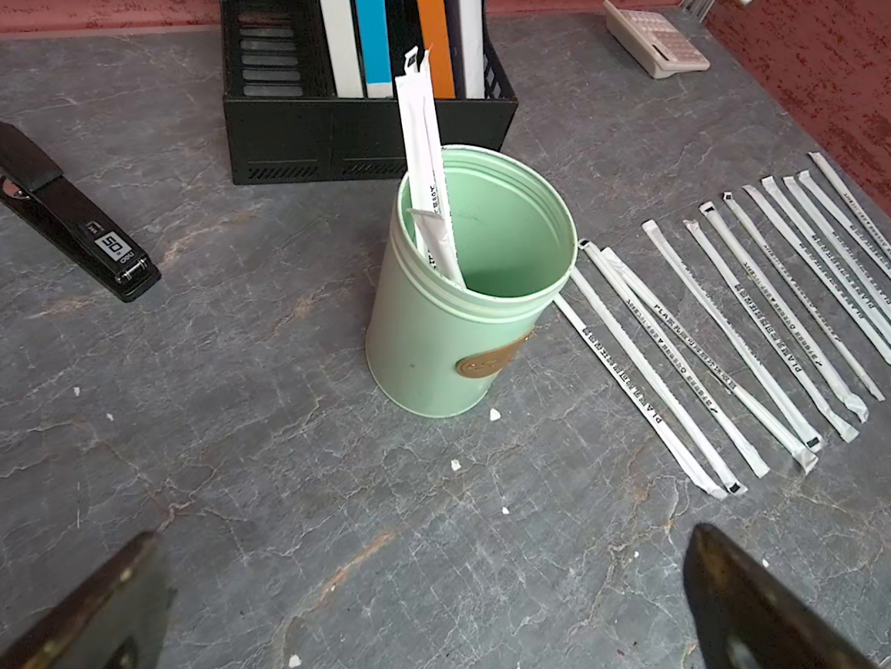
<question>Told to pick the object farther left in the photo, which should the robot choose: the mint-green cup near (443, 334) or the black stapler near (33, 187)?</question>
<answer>the black stapler</answer>
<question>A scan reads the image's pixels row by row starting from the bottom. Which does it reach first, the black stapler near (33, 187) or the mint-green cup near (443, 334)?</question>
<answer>the mint-green cup</answer>
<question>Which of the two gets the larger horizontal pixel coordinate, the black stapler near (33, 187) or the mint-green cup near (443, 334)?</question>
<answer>the mint-green cup</answer>
